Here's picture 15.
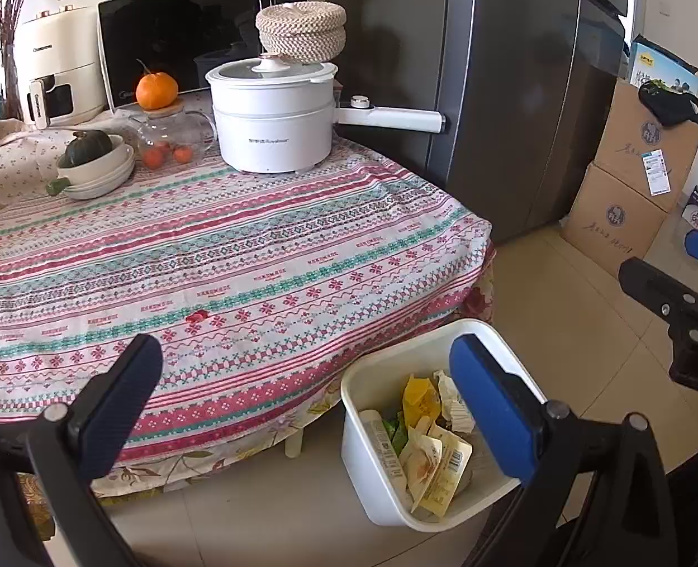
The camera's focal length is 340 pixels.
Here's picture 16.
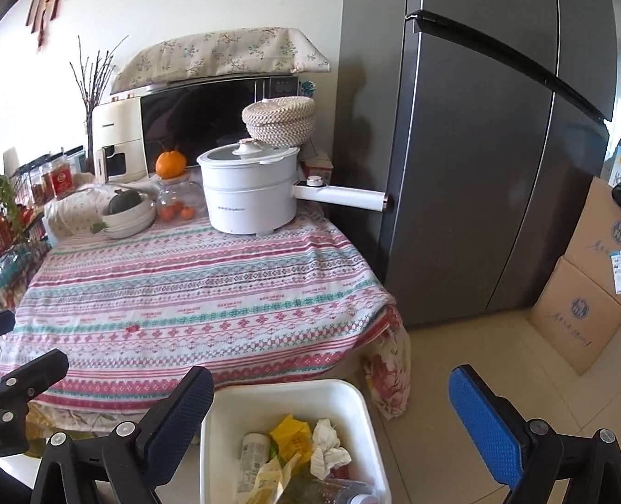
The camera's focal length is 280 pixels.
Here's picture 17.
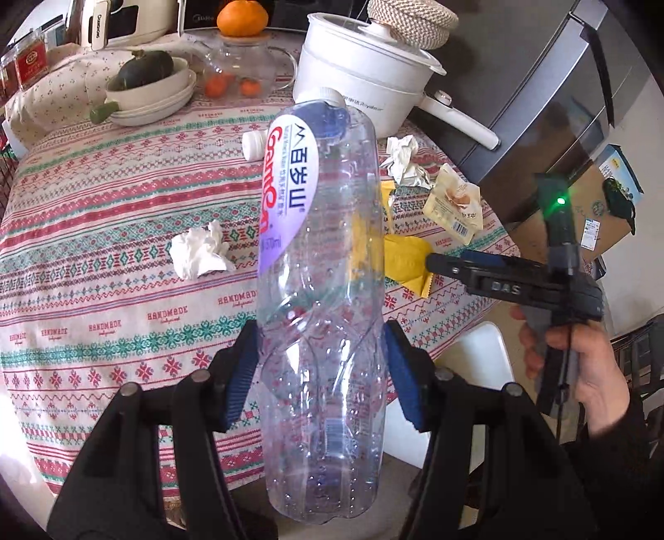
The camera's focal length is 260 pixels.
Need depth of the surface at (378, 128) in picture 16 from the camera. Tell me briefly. 618mm.
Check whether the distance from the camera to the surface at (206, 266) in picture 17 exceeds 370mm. no
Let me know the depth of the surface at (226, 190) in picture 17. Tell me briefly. 278mm.
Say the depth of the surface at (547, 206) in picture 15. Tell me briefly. About 969mm from the camera.
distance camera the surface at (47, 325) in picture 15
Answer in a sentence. It's about 297mm away.
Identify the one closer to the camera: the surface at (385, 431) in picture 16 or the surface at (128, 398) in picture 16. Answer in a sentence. The surface at (128, 398) in picture 16 sits closer.
